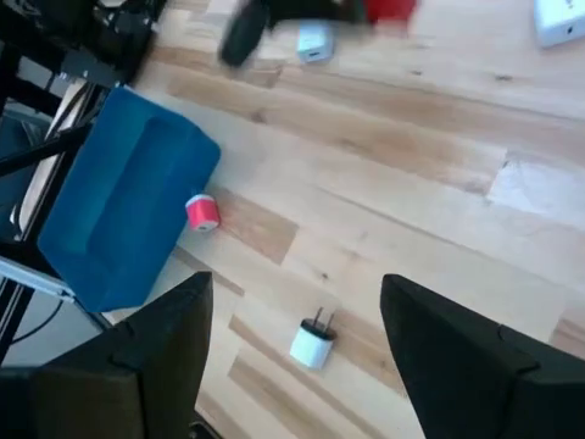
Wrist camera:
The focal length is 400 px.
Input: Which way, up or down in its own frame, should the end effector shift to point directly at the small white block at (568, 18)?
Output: up
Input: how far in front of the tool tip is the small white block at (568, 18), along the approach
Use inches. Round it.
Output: about 9 inches
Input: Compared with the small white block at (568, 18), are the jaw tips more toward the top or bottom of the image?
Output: bottom
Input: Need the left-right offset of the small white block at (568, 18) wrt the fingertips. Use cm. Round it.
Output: right: 22 centimetres
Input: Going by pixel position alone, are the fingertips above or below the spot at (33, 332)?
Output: above
